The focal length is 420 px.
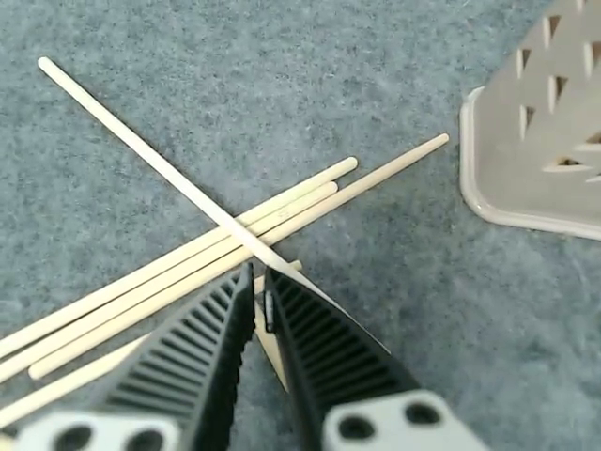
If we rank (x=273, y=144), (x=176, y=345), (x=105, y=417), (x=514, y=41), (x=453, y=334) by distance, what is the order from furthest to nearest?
(x=514, y=41) > (x=273, y=144) > (x=453, y=334) > (x=176, y=345) > (x=105, y=417)

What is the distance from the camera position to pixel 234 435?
150mm

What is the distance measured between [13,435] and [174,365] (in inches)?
3.80

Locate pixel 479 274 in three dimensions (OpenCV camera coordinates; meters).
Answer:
(0.077, 0.021, 0.182)

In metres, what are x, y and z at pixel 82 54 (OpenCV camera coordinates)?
(-0.100, -0.079, 0.197)

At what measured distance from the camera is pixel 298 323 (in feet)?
0.348

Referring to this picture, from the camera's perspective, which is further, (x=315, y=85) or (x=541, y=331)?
(x=315, y=85)

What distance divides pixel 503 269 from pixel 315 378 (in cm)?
12.9

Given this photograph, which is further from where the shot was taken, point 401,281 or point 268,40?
point 268,40

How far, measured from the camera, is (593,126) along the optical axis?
12.7 cm

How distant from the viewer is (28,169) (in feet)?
0.576

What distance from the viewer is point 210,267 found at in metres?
0.166

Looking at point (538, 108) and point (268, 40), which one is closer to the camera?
point (538, 108)

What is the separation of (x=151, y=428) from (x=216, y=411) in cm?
1.6

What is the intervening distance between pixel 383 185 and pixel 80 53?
6.01 inches

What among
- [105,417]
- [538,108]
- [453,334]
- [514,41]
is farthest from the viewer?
[514,41]

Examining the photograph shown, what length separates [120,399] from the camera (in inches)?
3.20

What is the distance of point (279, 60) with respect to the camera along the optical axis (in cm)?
20.8

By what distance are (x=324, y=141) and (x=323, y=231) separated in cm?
4.4

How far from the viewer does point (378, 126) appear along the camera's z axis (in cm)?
20.2

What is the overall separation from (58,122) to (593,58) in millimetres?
200

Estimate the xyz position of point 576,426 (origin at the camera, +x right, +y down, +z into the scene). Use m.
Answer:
(0.108, 0.078, 0.165)

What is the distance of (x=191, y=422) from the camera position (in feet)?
0.248
